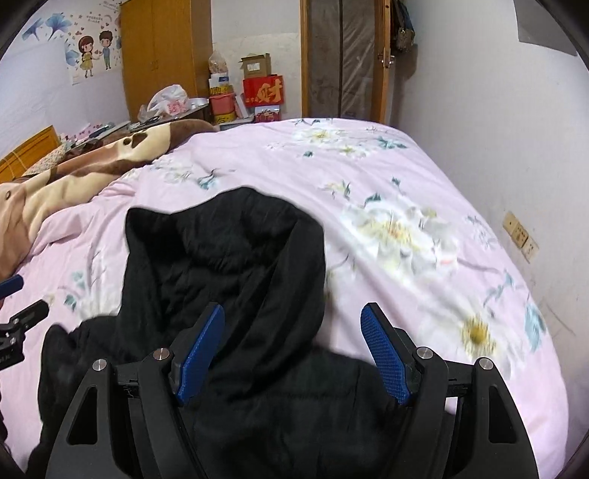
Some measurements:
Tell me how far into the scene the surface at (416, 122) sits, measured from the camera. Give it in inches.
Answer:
63.7
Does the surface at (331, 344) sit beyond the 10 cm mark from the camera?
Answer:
Yes.
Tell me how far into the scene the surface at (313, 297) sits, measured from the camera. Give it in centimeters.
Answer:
20.4
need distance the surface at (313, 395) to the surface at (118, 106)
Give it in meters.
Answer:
2.545
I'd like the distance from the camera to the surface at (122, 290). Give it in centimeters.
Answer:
24.5
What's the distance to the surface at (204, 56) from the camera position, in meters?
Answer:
1.566
